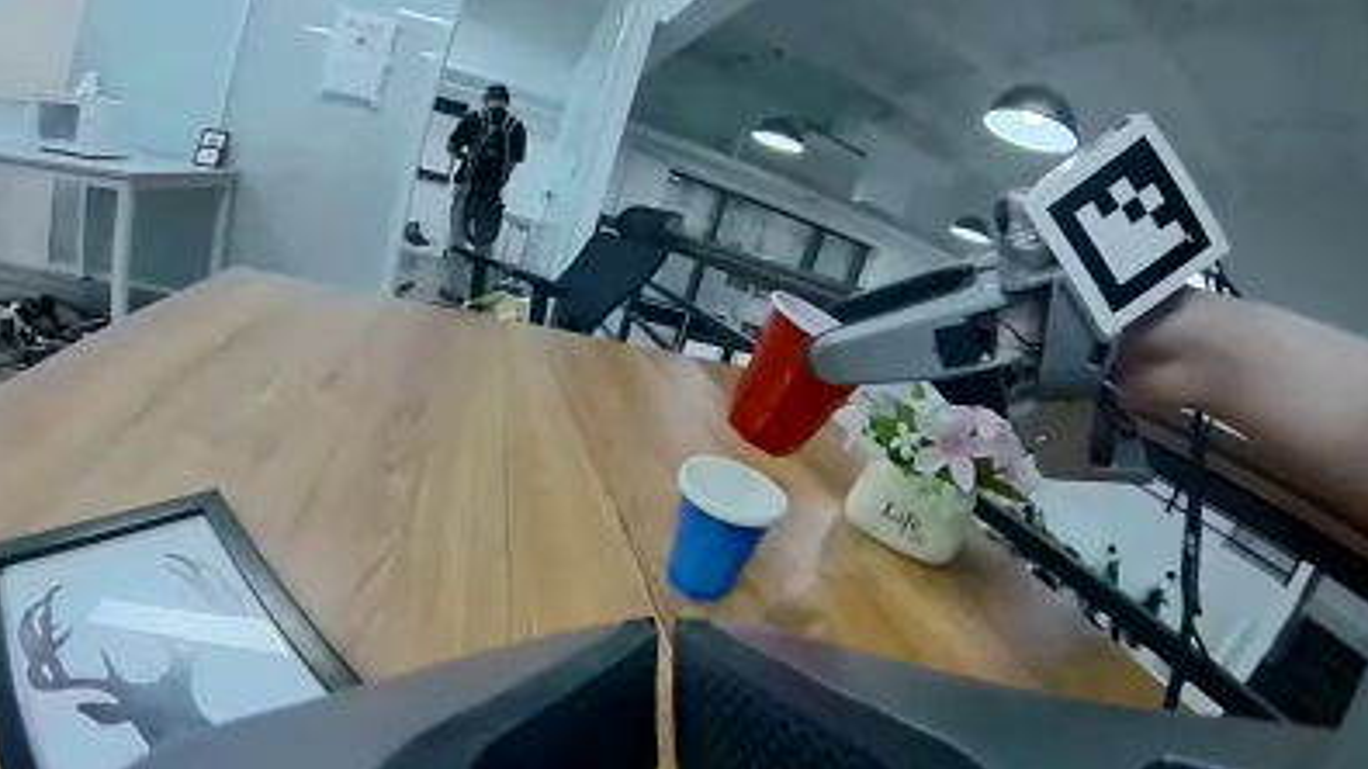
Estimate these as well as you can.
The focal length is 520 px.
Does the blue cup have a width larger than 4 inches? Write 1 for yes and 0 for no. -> 0
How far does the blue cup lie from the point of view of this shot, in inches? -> 12.7
